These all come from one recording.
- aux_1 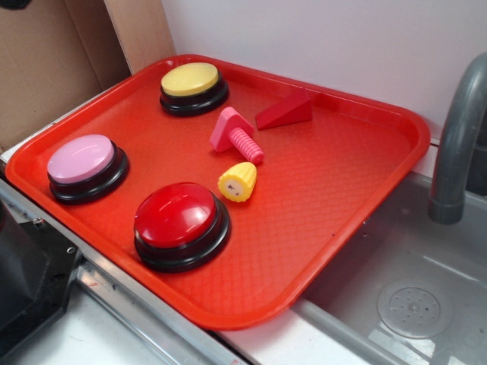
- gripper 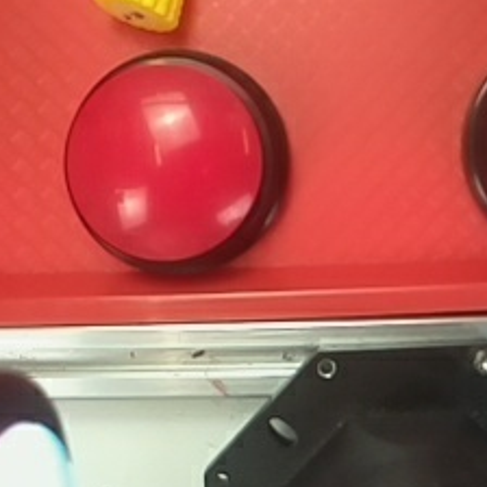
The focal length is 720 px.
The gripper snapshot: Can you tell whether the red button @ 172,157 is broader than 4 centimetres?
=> yes
